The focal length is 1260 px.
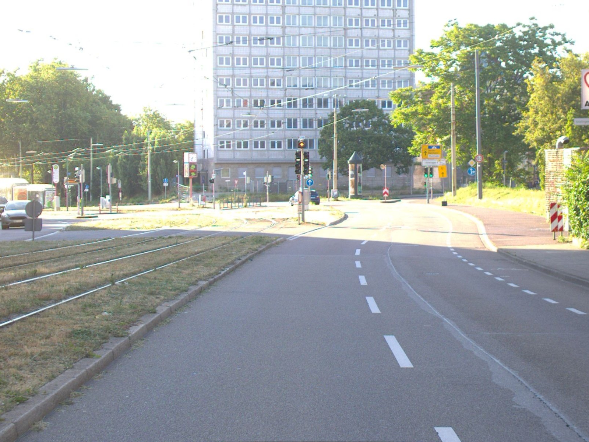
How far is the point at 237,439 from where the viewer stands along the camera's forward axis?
8.27 metres

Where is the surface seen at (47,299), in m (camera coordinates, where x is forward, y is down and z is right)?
(17.14, 1.06, -3.35)

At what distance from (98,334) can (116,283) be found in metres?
7.83

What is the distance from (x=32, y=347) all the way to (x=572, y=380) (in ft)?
16.4

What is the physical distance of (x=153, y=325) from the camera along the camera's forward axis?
1487cm

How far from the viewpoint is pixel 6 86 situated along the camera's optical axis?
3527 cm

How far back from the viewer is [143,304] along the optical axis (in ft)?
56.4

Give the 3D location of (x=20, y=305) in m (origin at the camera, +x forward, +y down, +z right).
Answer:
(16.18, 1.08, -3.52)

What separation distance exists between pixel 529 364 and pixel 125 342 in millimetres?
4068

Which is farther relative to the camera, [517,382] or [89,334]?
[89,334]

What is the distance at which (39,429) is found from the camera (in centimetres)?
838

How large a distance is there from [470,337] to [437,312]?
12.1ft

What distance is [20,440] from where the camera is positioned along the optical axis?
7903 millimetres

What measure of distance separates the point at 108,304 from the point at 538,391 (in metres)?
7.80

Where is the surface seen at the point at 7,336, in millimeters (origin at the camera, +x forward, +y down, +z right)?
(12617, 1141, -2864)

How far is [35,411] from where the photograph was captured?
8.64 m

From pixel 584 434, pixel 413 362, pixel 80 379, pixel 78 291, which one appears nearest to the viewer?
pixel 584 434

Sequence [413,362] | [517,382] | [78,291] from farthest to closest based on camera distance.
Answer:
[78,291] → [413,362] → [517,382]

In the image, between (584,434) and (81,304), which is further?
(81,304)

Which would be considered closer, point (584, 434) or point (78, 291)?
point (584, 434)

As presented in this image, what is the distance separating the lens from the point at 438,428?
8779 millimetres

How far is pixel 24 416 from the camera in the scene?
334 inches

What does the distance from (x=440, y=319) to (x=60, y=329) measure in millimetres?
5775
